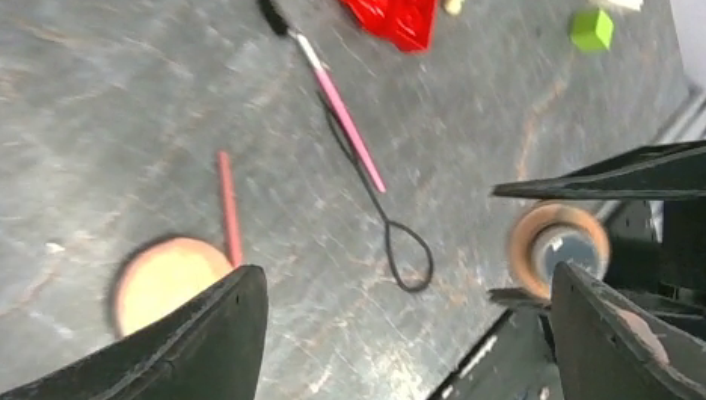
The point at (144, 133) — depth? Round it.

Its depth is about 31 cm.

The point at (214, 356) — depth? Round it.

Its depth is about 11 cm.

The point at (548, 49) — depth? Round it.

Its depth is about 52 cm.

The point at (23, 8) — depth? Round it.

Its depth is about 27 cm.

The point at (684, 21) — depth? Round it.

Its depth is about 70 cm.

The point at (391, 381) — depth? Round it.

Its depth is about 41 cm.

